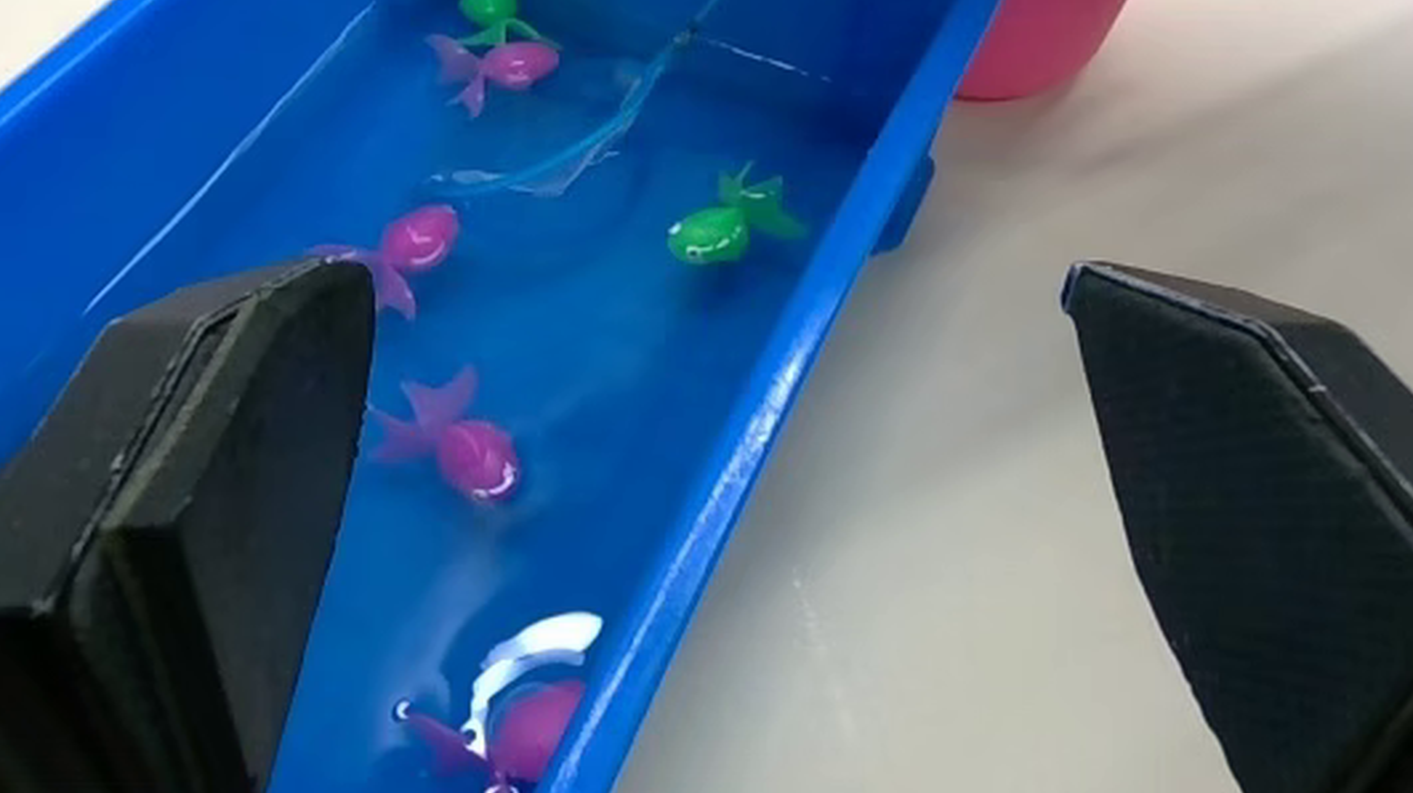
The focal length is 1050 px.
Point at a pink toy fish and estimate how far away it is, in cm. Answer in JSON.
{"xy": [472, 451], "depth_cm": 25.5}
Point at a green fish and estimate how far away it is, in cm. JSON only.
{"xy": [714, 232], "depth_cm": 28.5}
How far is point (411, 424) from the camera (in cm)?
26.6
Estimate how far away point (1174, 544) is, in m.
0.081
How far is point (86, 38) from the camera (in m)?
0.242
